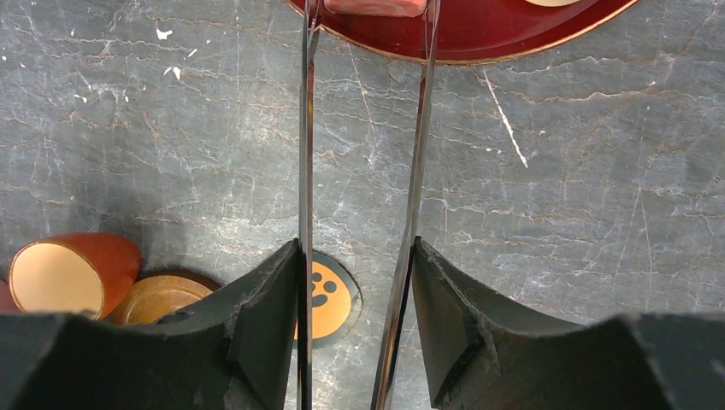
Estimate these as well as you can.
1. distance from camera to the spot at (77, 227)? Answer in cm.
28.1 cm
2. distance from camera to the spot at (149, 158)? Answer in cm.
26.3 cm
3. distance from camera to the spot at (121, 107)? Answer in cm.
25.6 cm
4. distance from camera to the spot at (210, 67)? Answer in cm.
24.4 cm
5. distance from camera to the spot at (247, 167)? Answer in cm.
25.8 cm
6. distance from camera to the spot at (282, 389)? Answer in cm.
11.0 cm
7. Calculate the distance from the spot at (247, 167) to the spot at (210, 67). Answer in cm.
7.0 cm
